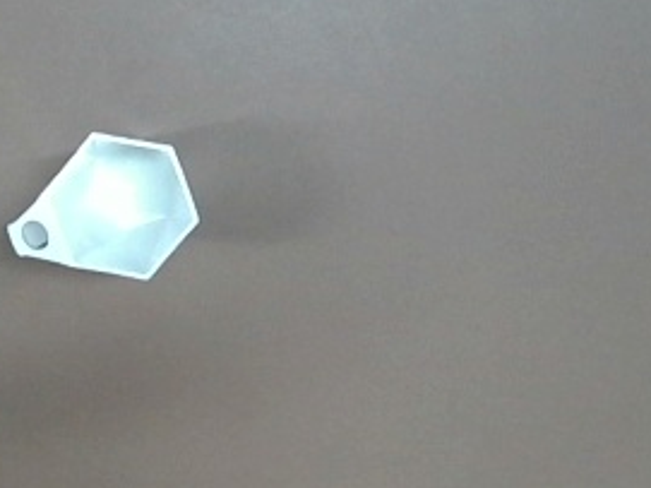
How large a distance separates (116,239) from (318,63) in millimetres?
172

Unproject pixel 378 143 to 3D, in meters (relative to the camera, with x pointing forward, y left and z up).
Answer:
(0.616, -0.033, 0.066)

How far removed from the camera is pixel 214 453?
2.093 ft

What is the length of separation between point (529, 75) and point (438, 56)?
0.061 meters

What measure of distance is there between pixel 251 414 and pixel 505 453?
178 millimetres

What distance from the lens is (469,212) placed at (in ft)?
2.071

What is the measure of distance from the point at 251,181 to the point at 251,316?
0.091 metres

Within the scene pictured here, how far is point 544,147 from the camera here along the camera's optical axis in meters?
0.630

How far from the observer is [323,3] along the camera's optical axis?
59.6 centimetres

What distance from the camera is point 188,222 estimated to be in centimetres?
58.2

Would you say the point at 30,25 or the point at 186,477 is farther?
the point at 186,477

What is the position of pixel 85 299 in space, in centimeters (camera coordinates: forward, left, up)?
(60.9, 16.1, -3.7)

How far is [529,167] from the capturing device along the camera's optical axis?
2.071ft

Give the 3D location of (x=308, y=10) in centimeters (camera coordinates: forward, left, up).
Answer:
(59.6, 1.2, 14.9)

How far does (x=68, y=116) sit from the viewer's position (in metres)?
0.588

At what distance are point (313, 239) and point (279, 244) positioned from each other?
2.2 centimetres

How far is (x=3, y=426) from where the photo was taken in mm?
617

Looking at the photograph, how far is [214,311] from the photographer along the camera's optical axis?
24.46 inches

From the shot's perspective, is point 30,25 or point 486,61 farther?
point 486,61

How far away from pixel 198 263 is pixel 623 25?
0.315 m
